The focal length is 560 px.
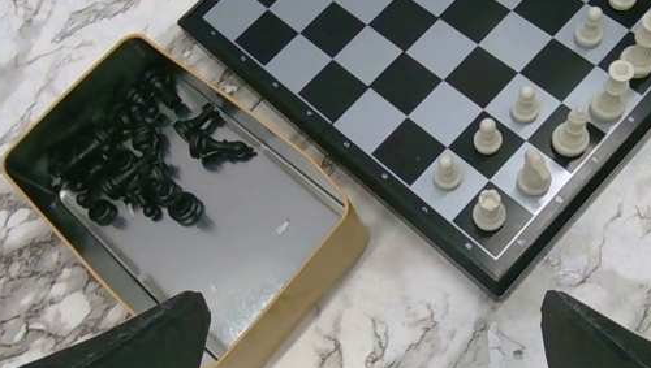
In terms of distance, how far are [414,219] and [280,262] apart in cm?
8.4

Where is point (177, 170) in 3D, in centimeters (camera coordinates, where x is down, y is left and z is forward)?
(-0.7, 9.3, 37.8)

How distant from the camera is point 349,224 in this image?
0.291 meters

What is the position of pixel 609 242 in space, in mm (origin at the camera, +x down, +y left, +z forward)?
(32, -157, 292)

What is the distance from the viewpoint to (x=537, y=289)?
0.958ft

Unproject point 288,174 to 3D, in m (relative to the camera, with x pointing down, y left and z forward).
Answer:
(-0.005, 0.022, 0.357)

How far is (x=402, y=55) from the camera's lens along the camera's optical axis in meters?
0.351

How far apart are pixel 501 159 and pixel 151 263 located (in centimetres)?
21.9

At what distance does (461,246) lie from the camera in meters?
0.296

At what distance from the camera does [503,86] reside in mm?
326

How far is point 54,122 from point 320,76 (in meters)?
0.165

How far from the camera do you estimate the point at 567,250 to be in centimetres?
29.6

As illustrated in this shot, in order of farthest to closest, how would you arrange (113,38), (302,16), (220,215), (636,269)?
1. (113,38)
2. (302,16)
3. (220,215)
4. (636,269)

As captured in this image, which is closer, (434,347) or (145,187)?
(434,347)

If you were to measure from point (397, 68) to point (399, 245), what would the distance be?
0.109 m

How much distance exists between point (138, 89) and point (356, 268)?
0.191 m

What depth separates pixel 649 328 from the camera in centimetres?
27.0

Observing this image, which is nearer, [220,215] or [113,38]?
[220,215]

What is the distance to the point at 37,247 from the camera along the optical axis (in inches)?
15.17

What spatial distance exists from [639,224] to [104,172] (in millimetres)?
322

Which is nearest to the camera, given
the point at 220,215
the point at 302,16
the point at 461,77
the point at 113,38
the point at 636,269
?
the point at 636,269

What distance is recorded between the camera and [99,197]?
1.237 feet

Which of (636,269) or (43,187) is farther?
(43,187)
